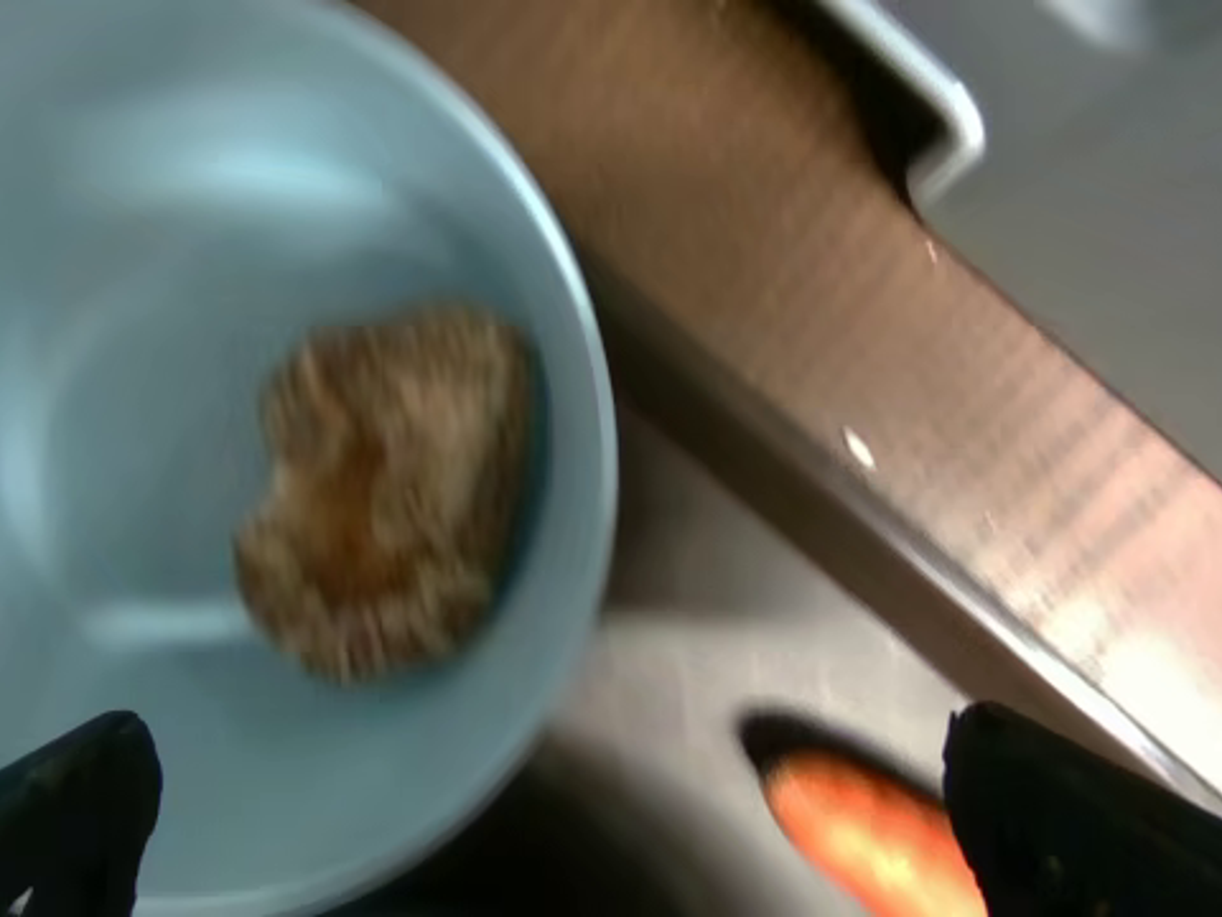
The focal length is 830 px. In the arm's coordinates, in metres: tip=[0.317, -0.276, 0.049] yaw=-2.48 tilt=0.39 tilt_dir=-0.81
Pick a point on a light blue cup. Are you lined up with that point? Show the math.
Light blue cup: pixel (72, 192)
Spot straight below the gripper: (558, 626)
Gap right in the picture ≈ -0.082 m
Gap up in the picture ≈ 0.074 m
Picture right, in the arm's axes = (cos(yaw), sin(yaw)) = (cos(-2.48), sin(-2.48)) = (-0.789, -0.614)
Picture up, in the arm's axes = (-sin(yaw), cos(yaw)) = (0.614, -0.789)
Move = gap right × picture right + gap up × picture up = -0.082 × (-0.789, -0.614) + 0.074 × (0.614, -0.789) = (0.110, -0.008) m
New position = tip + move = (0.317, -0.276) + (0.110, -0.008) = (0.427, -0.284) m
Length of the move = √(0.110² + (-0.008)²) = 0.110 m
Lined up (within 0.02 m)? 0.110 ≥ 0.02, so no
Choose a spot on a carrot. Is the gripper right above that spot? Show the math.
Carrot: pixel (864, 829)
Spot straight below the gripper: (558, 626)
Gap right in the picture ≈ 0.051 m
Gap up in the picture ≈ -0.028 m
Picture right, in the arm's axes = (cos(yaw), sin(yaw)) = (cos(-2.48), sin(-2.48)) = (-0.789, -0.614)
Picture up, in the arm's axes = (-sin(yaw), cos(yaw)) = (0.614, -0.789)
Move = gap right × picture right + gap up × picture up = 0.051 × (-0.789, -0.614) + (-0.028) × (0.614, -0.789) = (-0.057, -0.009) m
New position = tip + move = (0.317, -0.276) + (-0.057, -0.009) = (0.260, -0.285) m
Length of the move = √((-0.057)² + (-0.009)²) = 0.058 m
Lined up (within 0.02 m)? 0.058 ≥ 0.02, so no
